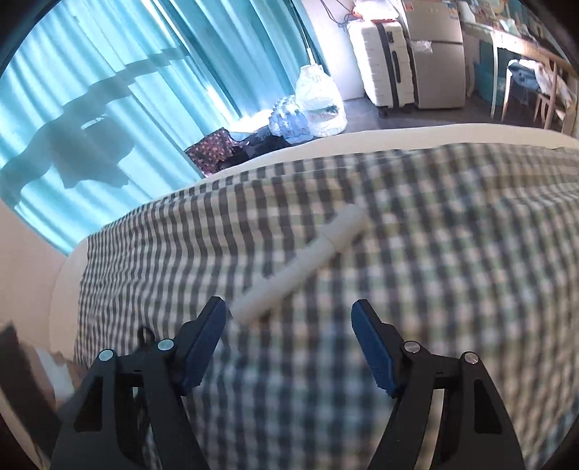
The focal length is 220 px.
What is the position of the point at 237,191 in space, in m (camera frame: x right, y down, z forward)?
(-0.050, -0.049, 0.205)

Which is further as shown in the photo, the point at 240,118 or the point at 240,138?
the point at 240,118

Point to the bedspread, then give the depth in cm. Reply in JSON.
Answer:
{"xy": [452, 253], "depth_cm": 12.8}

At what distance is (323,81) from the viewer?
39.30 inches

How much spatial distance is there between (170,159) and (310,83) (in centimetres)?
88.4

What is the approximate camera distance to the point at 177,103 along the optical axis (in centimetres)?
115.8

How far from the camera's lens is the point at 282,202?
0.193 metres

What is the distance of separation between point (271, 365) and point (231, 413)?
5.8 centimetres

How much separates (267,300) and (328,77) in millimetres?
1320

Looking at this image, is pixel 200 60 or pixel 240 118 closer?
pixel 200 60

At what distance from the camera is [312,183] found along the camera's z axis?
0.186 meters

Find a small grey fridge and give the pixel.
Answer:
(436, 65)

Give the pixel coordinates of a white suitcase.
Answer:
(387, 61)

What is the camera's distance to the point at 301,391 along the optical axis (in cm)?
12.7

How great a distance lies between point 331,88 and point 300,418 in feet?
4.538

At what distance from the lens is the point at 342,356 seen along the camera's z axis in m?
0.130

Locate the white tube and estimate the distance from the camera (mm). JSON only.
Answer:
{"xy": [300, 269], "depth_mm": 168}

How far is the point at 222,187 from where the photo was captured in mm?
221

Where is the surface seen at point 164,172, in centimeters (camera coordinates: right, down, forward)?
(-67.2, -37.7, 102.0)

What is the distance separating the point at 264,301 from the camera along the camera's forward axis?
0.538 ft

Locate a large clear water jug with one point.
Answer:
(320, 95)

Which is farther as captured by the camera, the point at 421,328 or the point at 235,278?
the point at 235,278
